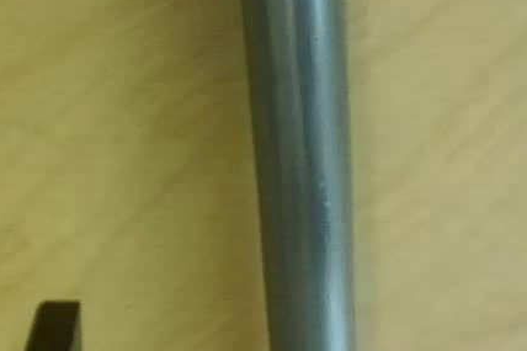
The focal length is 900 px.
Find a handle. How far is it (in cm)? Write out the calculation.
Position in the image: (305, 138)
Edges: (256, 151), (349, 146)
Size in the image = √((349 - 256)² + (151 - 146)²) = 93 px
Real size ≈ 1.9 cm
Depth = focal length × real size / size in the image = 900 × 1.9 / 93 = 18.4 cm
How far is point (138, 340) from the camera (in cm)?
22.3
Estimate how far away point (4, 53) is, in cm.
19.9
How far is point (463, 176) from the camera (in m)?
0.218
